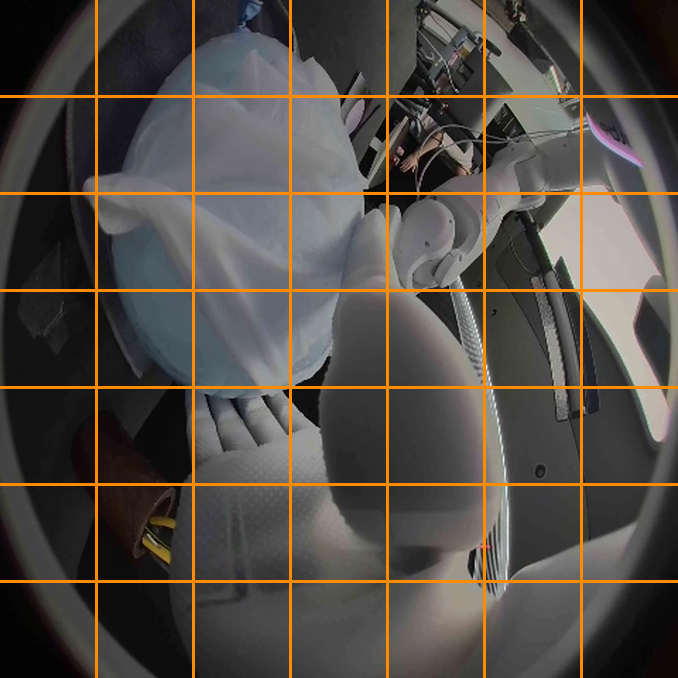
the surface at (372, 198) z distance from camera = 2.38 m
